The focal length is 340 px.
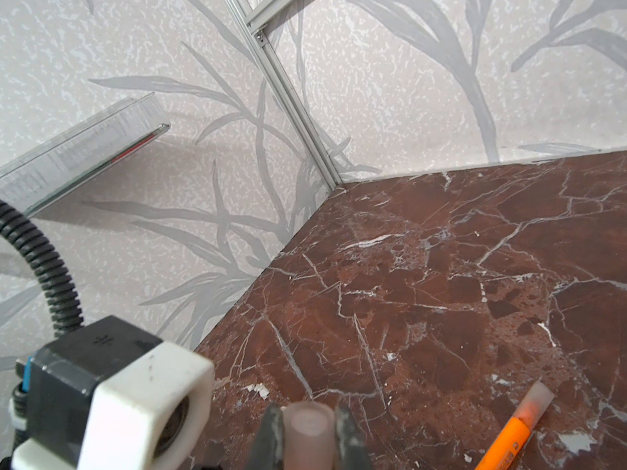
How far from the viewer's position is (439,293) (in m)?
0.431

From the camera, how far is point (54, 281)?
0.128 metres

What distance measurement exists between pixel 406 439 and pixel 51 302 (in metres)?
0.310

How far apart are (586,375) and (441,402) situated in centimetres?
11.8

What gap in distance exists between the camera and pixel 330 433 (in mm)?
80

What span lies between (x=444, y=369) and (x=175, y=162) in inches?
22.48

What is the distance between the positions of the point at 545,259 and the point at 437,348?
154mm

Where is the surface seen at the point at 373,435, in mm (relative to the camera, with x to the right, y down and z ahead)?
(58, 184, 340)

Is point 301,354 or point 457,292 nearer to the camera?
point 457,292

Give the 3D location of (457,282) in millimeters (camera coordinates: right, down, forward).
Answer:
(177, 55, 429)

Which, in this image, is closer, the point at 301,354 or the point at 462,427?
the point at 462,427

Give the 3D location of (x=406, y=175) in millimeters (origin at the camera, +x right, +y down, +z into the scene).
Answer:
(189, -115, 701)

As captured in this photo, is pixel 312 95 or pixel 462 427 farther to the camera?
pixel 312 95

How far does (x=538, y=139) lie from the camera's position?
0.541 metres

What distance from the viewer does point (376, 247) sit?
57.0cm

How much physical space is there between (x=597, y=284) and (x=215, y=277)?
0.618 meters

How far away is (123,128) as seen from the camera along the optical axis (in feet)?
1.679

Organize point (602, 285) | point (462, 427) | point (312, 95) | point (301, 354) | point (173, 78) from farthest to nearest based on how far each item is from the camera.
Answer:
1. point (312, 95)
2. point (173, 78)
3. point (301, 354)
4. point (602, 285)
5. point (462, 427)

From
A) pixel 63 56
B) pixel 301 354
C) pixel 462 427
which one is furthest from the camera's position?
pixel 63 56

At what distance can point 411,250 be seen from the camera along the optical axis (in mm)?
516

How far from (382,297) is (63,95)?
0.591 meters

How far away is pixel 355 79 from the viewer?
676 mm

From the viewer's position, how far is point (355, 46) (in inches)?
24.76
